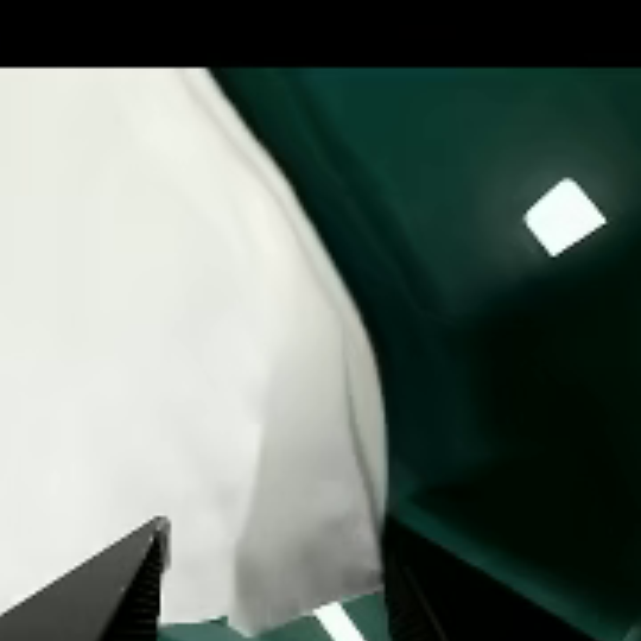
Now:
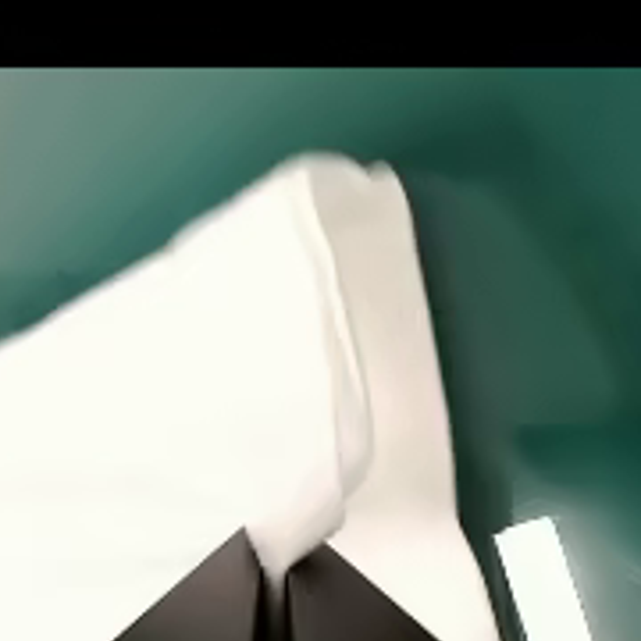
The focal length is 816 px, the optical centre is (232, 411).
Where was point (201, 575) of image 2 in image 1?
on the gripper
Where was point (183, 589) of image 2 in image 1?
on the gripper
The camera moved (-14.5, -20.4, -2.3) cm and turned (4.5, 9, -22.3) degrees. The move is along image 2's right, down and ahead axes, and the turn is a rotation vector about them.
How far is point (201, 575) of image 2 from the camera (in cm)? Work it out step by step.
Match in image 1: it moves with the camera, so can't triangulate
Depth ≈ 13.6 cm
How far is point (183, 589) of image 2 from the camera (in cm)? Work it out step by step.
Match in image 1: it moves with the camera, so can't triangulate
Depth ≈ 12.6 cm
